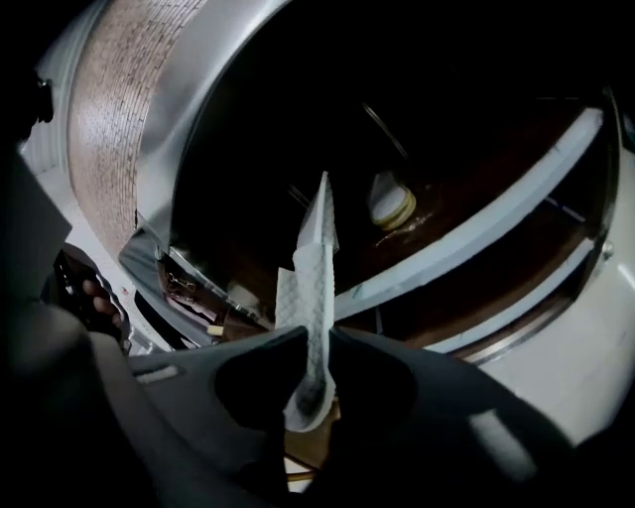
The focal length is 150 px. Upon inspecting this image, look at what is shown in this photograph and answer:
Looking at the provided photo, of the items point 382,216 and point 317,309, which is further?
point 382,216

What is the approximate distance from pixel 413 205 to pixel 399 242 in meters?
0.062

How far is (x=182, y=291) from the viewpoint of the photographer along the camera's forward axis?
268 millimetres

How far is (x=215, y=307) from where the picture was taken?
0.956 feet

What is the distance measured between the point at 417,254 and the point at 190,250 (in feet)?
0.945

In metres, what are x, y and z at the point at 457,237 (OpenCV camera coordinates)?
(0.142, -0.018, 0.122)

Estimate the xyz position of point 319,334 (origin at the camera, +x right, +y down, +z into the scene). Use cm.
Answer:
(0.0, 5.6, 9.9)

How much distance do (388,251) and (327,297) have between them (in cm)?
12.9

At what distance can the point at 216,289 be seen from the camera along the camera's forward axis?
0.182 meters

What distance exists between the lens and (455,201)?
14.0 centimetres

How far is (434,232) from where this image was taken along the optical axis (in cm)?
15.1

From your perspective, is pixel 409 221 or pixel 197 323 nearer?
pixel 409 221

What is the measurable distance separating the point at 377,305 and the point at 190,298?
0.409 m

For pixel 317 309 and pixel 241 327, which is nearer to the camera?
pixel 317 309

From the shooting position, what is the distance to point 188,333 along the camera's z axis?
0.395m

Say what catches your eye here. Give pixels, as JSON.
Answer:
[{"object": "slipper", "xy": [315, 289]}]

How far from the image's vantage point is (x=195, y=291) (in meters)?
0.255

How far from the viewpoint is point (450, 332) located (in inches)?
10.48
